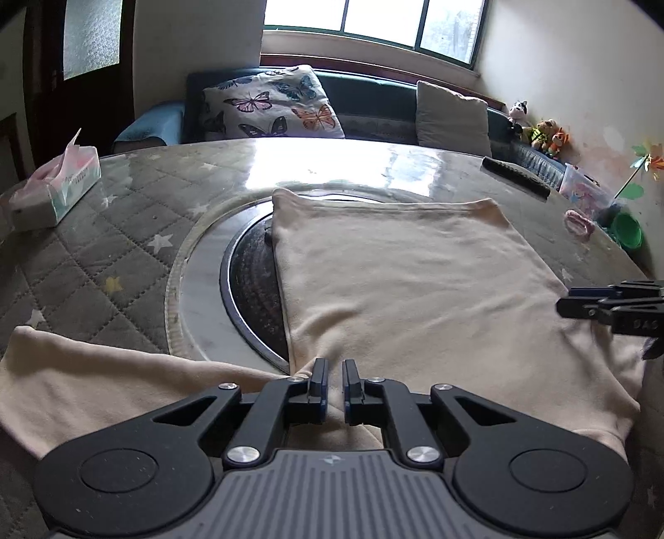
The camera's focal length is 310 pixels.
Query: camera to the point at (81, 289) distance pls
[a] 0.051 meters
[b] 0.097 meters
[c] 0.183 meters
[d] 0.027 meters
Result: c
Query: Depth check: is the round table at (125, 249) in front of the black remote at (515, 178) from the camera's point of view?
[a] No
[b] Yes
Result: b
Query: Say how far the round table at (125, 249) is from the point at (153, 122).
[a] 2.321 meters
[b] 1.112 meters
Result: b
Query: What distance is the cream long-sleeved shirt at (394, 270) from the camera at?
[a] 0.459 meters
[b] 0.251 meters
Result: b
Query: The point at (502, 227) and the dark round inset at (249, 282): which one is nearer to the camera?
[a] the point at (502, 227)
[b] the dark round inset at (249, 282)
Result: b
Query: how far apart the black remote at (515, 178) and the dark round inset at (249, 282)
[a] 0.360 meters
[b] 0.215 meters
[c] 0.601 meters
[d] 1.003 meters
Result: c
Query: Distance between the point at (519, 207) and the cream long-sleeved shirt at (394, 270) please
[a] 0.338 meters
[b] 0.188 meters
Result: a
Query: For this image, determine the depth of the point at (519, 207).
[a] 0.098 meters
[b] 0.205 meters
[c] 0.046 meters
[d] 0.432 meters
Result: d
